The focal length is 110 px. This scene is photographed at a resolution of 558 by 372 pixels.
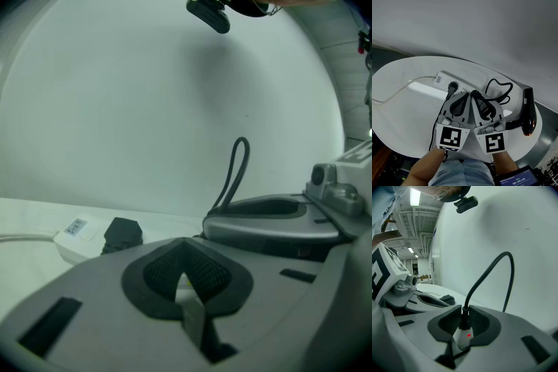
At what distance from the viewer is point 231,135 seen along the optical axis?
19.0 centimetres

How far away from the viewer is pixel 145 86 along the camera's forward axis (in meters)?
0.135

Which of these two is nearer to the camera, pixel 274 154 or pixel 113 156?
pixel 113 156

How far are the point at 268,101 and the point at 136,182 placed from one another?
352 mm

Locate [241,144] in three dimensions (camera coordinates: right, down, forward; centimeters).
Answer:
(11.3, -8.4, 20.1)

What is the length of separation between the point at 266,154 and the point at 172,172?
0.228 m

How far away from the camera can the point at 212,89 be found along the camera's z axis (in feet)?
0.505

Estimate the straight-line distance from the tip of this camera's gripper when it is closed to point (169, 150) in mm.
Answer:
140

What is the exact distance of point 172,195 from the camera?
0.214 meters

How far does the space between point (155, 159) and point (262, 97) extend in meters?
0.280

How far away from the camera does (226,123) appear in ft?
0.594

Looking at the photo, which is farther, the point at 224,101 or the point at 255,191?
the point at 255,191

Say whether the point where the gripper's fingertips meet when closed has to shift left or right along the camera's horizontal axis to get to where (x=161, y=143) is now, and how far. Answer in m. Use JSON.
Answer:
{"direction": "left", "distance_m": 0.045}

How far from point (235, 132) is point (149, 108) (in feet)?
0.533

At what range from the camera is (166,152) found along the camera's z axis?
7.24 inches

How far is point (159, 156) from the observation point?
185mm

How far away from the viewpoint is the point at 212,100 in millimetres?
161

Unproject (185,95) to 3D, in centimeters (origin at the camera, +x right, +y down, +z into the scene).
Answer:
(0.0, -15.0, 15.1)

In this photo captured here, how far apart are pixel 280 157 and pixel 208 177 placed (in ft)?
0.714

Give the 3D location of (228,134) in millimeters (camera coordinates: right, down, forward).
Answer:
(80, -96, 189)

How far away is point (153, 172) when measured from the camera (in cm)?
19.3

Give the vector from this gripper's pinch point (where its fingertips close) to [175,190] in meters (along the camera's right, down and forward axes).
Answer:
(-0.024, -0.044, 0.101)

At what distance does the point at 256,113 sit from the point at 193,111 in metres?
0.148
